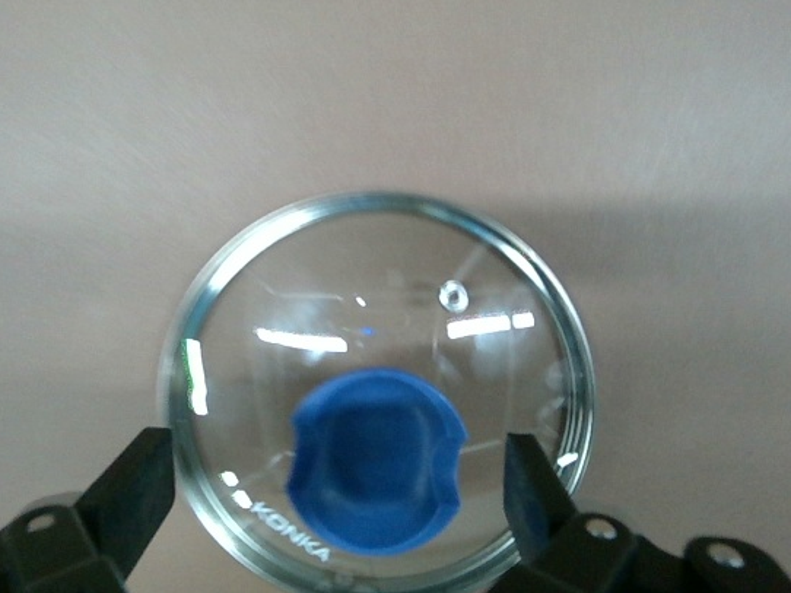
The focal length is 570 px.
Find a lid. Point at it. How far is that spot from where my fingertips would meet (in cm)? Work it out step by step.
Where the fingertips would meet: at (339, 465), depth ≈ 16.4 cm
Lid: at (359, 348), depth ≈ 23.0 cm
Forward = object depth - fingertip depth = 23.0 - 16.4 = 6.6 cm
Right of the fingertips ≈ 0.4 cm
Down from the fingertips ≈ -2.3 cm
Distance = √(forward² + right² + down²) = √(6.6² + 0.4² + (-2.3)²) = 7.0 cm
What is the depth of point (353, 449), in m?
0.17
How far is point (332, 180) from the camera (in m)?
0.23
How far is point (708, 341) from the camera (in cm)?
23.2
